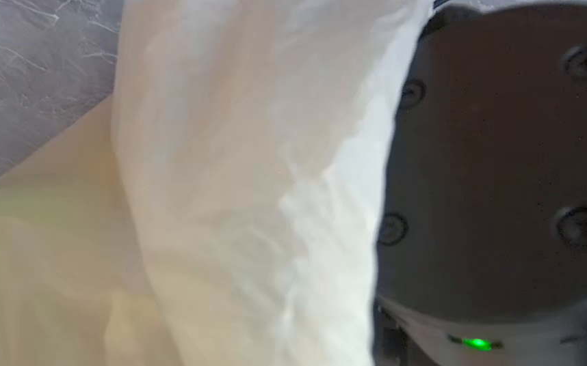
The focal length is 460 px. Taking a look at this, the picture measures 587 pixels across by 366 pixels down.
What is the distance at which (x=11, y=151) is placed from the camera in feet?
0.83

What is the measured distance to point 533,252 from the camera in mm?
79

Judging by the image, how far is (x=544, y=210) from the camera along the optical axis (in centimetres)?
8.1

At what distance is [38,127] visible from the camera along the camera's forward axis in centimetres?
26.6

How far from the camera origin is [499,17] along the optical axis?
9.3 cm

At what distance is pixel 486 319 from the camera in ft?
0.25

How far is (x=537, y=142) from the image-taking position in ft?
0.28

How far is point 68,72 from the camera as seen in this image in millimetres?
286

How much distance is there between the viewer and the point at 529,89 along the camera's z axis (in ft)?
0.29
